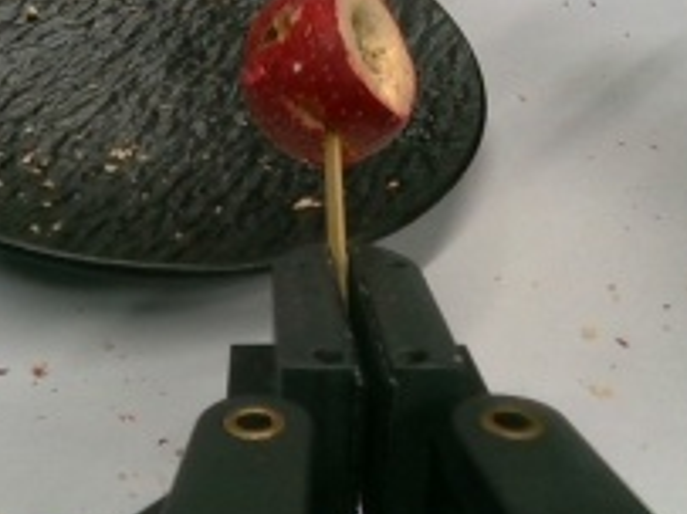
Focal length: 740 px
Which sits further from the lens, the surface at (248, 380) or the surface at (455, 201)?
a. the surface at (248, 380)
b. the surface at (455, 201)

b

Which sits further from the lens, the surface at (607, 245) or the surface at (319, 147)?
a. the surface at (319, 147)
b. the surface at (607, 245)

b

Which sits further from the lens, the surface at (648, 377) or the surface at (49, 478)?
a. the surface at (49, 478)
b. the surface at (648, 377)

b

Less than 11 cm between the lens and the surface at (621, 245)?
a. No
b. Yes

a

Taking depth into account, what's the distance between the surface at (607, 245) and the surface at (248, 380)?
a. 18.3 cm
b. 10.8 cm
c. 6.4 cm
d. 31.0 cm

a

How far is the surface at (455, 201) away from the surface at (648, 377)?
a. 25.5 cm
b. 7.6 cm
c. 14.0 cm
d. 4.2 cm

b

